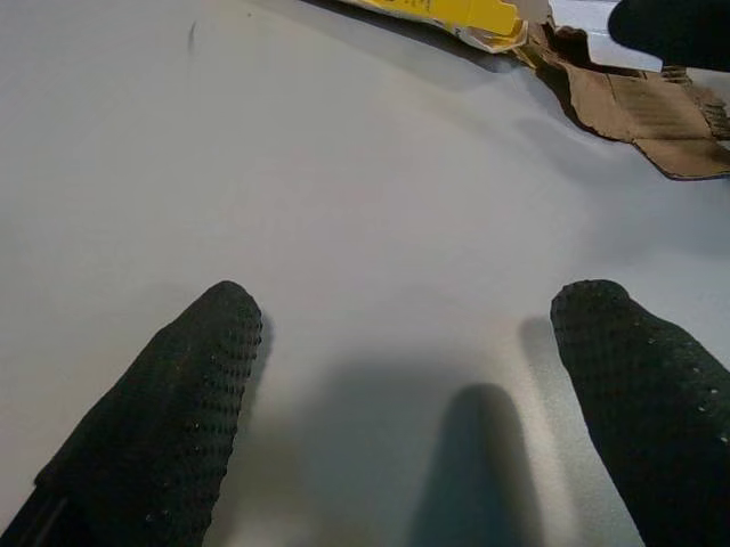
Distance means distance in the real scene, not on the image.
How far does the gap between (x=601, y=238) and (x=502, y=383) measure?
69mm

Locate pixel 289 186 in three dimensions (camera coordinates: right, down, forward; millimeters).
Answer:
(-25, -27, 146)

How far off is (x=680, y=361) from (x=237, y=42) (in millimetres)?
214

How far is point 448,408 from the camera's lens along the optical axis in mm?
105

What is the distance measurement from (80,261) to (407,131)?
0.390 feet

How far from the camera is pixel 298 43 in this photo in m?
0.22

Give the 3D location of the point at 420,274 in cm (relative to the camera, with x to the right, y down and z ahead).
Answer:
(1.4, 0.0, 12.7)

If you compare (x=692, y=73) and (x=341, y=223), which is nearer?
(x=341, y=223)

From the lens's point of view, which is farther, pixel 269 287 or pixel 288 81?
pixel 288 81

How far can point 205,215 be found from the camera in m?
0.13

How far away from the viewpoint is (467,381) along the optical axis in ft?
0.36

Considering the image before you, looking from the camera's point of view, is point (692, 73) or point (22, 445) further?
point (692, 73)

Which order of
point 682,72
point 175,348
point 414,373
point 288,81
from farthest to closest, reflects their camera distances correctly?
point 682,72
point 288,81
point 414,373
point 175,348

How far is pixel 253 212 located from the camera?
0.444 ft

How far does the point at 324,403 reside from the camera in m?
0.10

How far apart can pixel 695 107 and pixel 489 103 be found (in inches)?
4.41

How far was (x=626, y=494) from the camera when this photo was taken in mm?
71

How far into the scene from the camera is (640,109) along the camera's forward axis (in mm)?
217

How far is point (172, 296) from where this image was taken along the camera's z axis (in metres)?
0.11

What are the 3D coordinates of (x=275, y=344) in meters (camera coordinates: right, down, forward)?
(-0.022, 0.017, 0.109)

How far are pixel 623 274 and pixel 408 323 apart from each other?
71mm

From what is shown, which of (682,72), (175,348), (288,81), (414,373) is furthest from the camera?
(682,72)

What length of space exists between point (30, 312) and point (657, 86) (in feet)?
0.93
